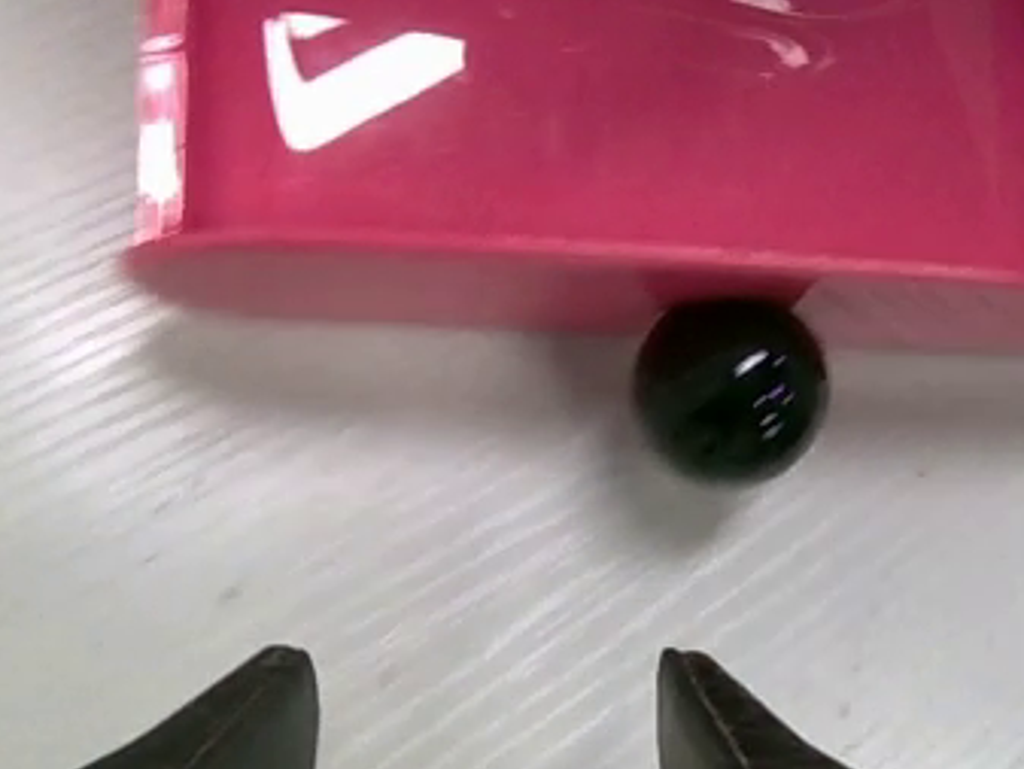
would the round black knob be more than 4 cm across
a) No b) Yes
a)
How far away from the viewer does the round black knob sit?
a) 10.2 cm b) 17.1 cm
b)
